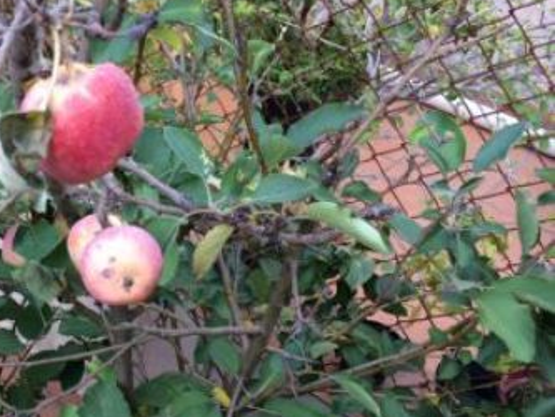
Tell me the distance from the viewpoint to the ripe red apple at (87,120). No need to be exact. Reply in plain English.
Roughly 665 millimetres from the viewpoint.

Tell me the distance from the viewpoint to the point at (75,82). No need to be exact. Reply in plain English.
Roughly 672 millimetres from the viewpoint.

Tell me the distance from the viewpoint to the point at (447,337). No need to be exact. Reply in plain English.
Roughly 1103 millimetres from the viewpoint.

Tell me the distance from the viewpoint to the point at (39,129). No need to be exact. Reply in plain English.
Roughly 640 millimetres from the viewpoint.

Tell me the distance from the viewpoint to the point at (99,112). No need to be exact. Reply in plain English.
Roughly 667 millimetres from the viewpoint.

